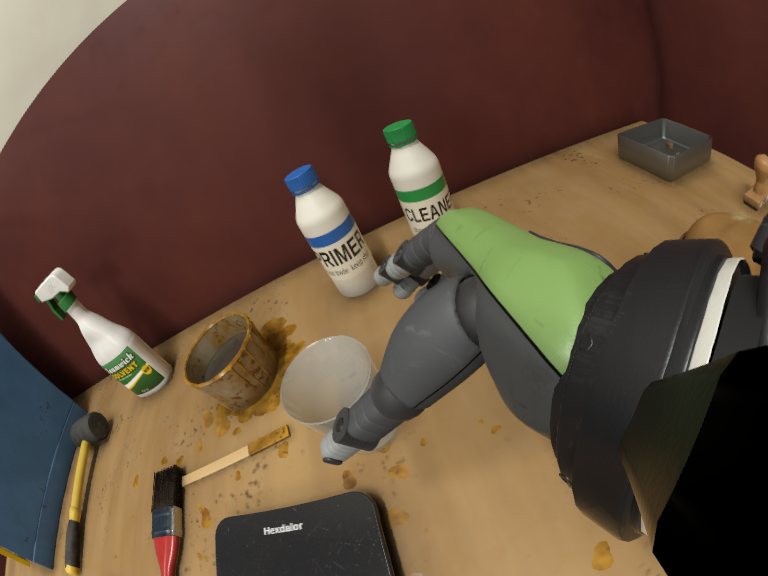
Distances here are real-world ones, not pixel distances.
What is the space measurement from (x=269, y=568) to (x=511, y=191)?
1.805 feet

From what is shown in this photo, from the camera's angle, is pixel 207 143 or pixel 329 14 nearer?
pixel 329 14

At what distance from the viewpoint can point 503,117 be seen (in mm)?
449

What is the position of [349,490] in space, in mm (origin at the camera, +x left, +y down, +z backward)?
(29, 170, -232)

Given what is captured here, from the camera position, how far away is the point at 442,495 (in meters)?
0.20

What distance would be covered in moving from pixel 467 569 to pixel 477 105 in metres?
0.56

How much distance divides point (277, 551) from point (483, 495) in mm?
170

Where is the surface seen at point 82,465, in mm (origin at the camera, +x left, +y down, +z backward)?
(539, 317, -327)

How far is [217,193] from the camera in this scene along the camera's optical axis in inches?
16.72

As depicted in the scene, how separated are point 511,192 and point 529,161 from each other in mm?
115

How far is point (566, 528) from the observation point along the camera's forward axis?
0.489ft

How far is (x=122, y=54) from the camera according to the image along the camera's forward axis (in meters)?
0.26

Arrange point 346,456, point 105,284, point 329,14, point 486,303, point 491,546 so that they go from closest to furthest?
point 486,303, point 346,456, point 491,546, point 329,14, point 105,284

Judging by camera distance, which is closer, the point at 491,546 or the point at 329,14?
the point at 491,546

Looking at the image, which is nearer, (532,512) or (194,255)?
(532,512)

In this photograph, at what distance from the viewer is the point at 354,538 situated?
18.4cm

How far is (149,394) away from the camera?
0.43m

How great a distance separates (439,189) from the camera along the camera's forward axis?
34.7 centimetres

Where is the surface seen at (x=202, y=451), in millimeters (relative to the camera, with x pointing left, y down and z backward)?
(221, 199, -313)

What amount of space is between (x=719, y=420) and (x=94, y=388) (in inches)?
38.51

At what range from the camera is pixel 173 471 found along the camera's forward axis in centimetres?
28.3

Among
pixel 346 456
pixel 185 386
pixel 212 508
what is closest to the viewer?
pixel 346 456

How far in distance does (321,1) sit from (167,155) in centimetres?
30.6
